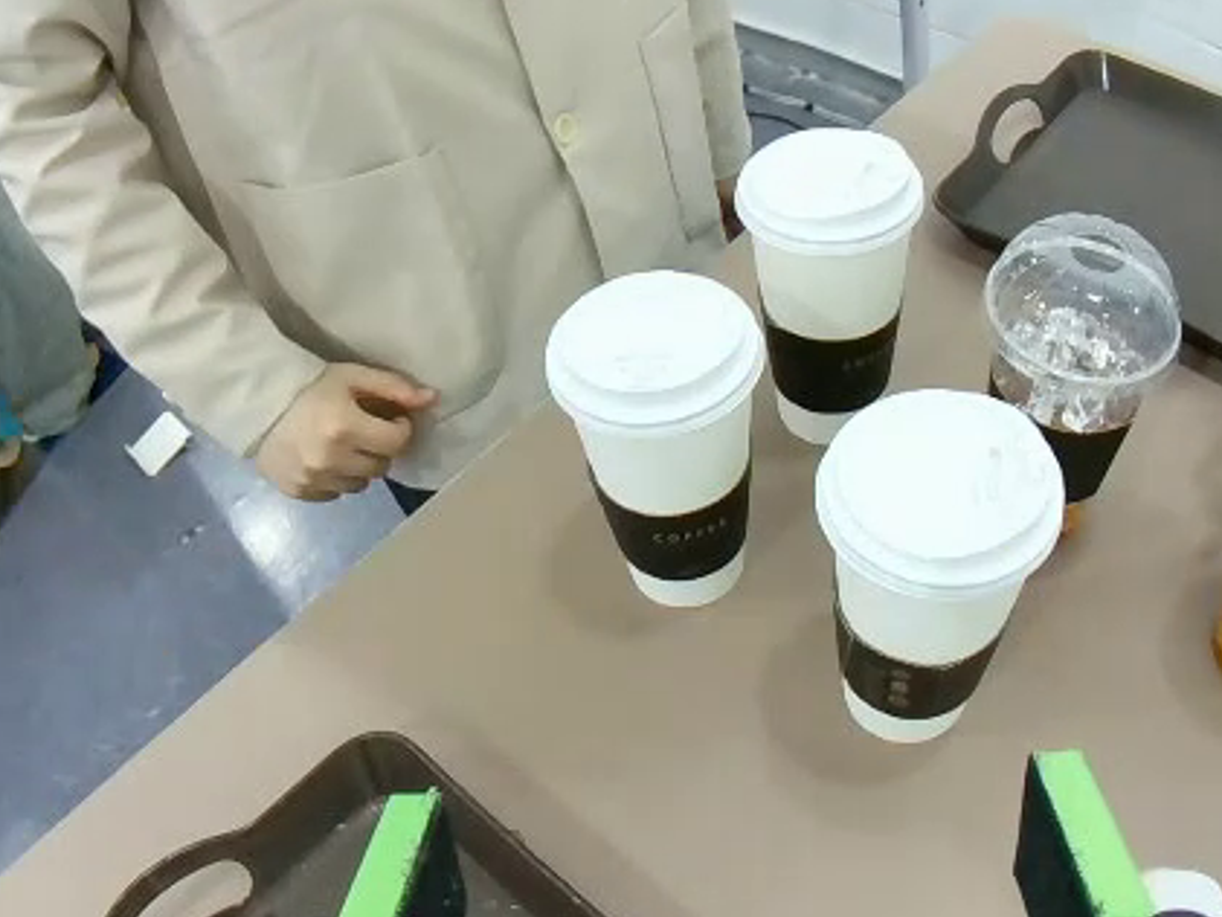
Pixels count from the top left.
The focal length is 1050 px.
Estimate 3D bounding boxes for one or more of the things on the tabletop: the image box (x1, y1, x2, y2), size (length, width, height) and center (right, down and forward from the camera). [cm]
1. white paper coffee cup: [816, 392, 1065, 743]; [8.5, 7.3, 17.0]; [12.8, 5.9, 42.3] cm
2. white paper coffee cup: [546, 273, 763, 606]; [8.3, 6.8, 16.8]; [2.7, 0.5, 48.6] cm

